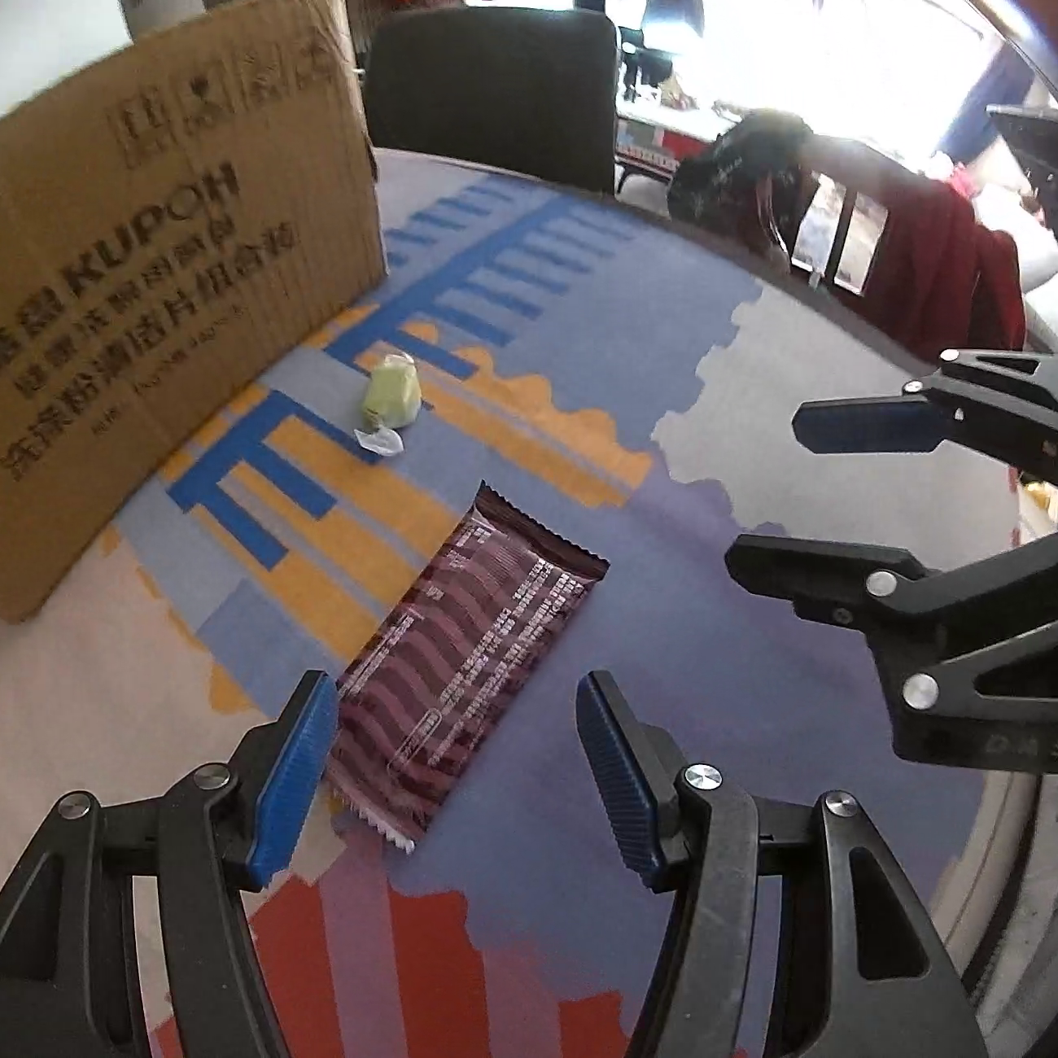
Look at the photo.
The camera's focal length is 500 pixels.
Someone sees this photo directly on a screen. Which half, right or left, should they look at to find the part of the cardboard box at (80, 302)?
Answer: Left.
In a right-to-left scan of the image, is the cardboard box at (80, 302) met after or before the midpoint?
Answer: After.
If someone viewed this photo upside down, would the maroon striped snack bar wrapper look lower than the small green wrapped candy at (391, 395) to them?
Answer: No.
